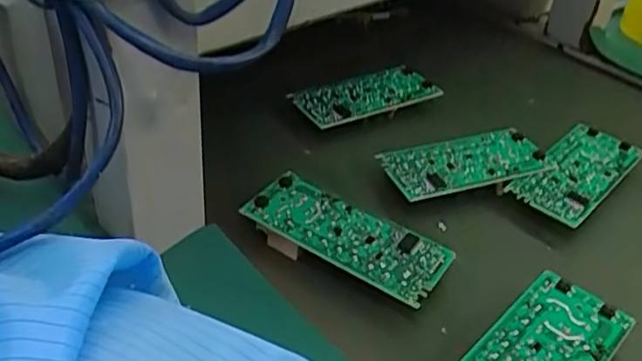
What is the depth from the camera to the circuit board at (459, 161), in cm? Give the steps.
Edges: (388, 178), (538, 148)
True span parallel to the image plane ≈ 9.8 cm
Apparent span = √((538 - 388)² + (178 - 148)²) = 153 px
Focal length ≈ 640 px
Distance from the camera = focal length · true span / apparent span = 640 · 9.8 / 153 = 41.0 cm
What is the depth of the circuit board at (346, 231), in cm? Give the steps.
Edges: (254, 196), (436, 286)
True span parallel to the image plane ≈ 10.9 cm
Apparent span = √((436 - 254)² + (286 - 196)²) = 203 px
Distance from the camera = focal length · true span / apparent span = 640 · 10.9 / 203 = 34.4 cm
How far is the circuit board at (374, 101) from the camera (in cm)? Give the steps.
Edges: (302, 114), (430, 82)
True span parallel to the image plane ≈ 9.6 cm
Apparent span = √((430 - 302)² + (114 - 82)²) = 132 px
Distance from the camera = focal length · true span / apparent span = 640 · 9.6 / 132 = 46.5 cm
